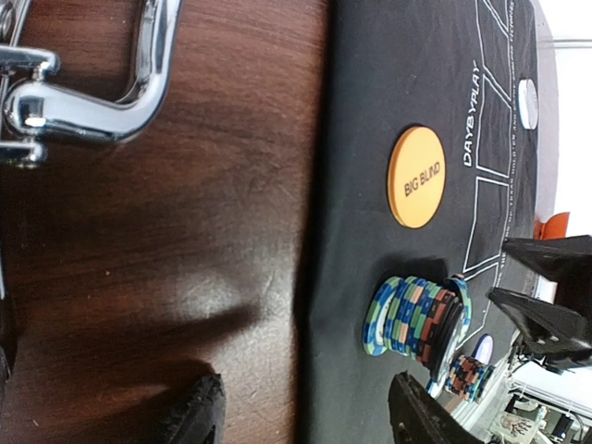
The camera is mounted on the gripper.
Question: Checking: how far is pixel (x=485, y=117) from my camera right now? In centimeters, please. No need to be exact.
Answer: It's roughly 19 centimeters from the lens.

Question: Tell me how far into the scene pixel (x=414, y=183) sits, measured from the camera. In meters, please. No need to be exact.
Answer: The depth is 0.14 meters.

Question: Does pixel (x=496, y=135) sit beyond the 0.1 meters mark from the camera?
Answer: yes

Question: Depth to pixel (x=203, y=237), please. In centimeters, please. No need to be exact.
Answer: Estimated at 8 centimeters.

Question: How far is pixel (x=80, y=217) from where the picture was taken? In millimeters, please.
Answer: Maybe 62 millimeters.

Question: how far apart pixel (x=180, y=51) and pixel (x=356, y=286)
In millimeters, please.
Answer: Estimated: 104 millimeters.

